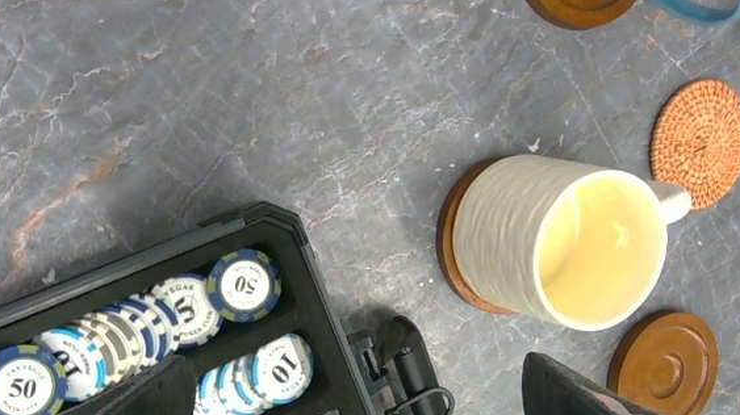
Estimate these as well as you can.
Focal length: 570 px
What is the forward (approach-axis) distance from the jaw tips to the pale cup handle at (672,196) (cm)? 17.5 centimetres
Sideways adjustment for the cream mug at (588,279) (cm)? right by 14.6 centimetres
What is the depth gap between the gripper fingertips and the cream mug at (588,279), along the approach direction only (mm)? 154 millimetres
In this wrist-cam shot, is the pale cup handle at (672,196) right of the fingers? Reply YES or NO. YES
